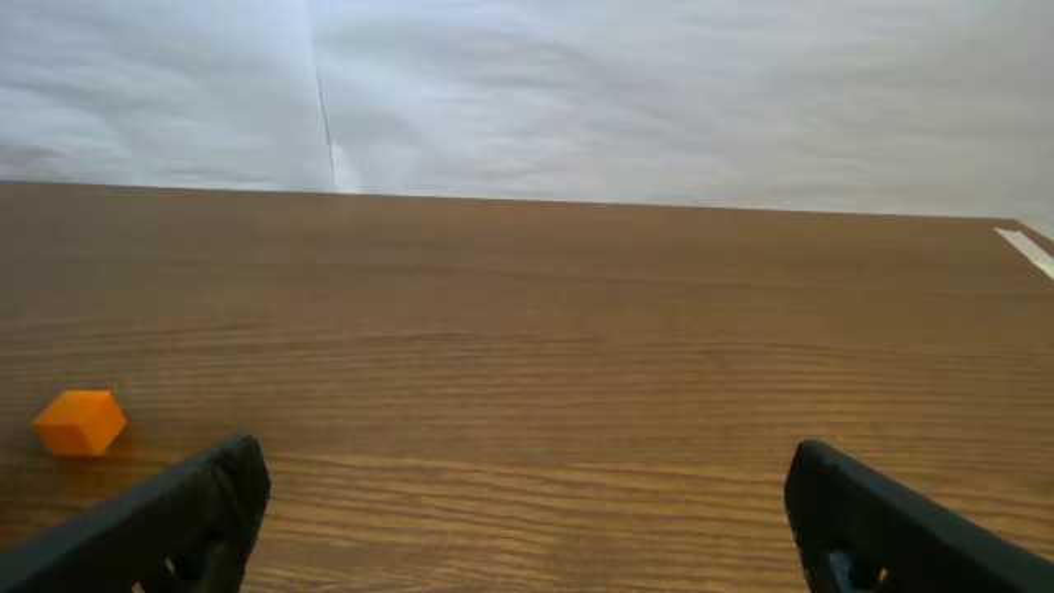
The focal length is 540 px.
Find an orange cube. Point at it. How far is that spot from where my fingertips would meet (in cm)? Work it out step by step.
Where the fingertips would meet: pixel (530, 461), depth ≈ 9.8 cm
Orange cube: pixel (79, 422), depth ≈ 28.9 cm
Ahead = object depth − fingertip depth = 28.9 − 9.8 = 19.1 cm
Right of the fingertips ≈ -24.3 cm
Down from the fingertips ≈ 3.6 cm
Straight-line distance = √(ahead² + right² + down²) = √(19.1² + (-24.3)² + 3.6²) = 31.1 cm
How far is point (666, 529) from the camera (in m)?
0.277
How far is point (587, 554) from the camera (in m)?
0.264
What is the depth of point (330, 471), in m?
0.299
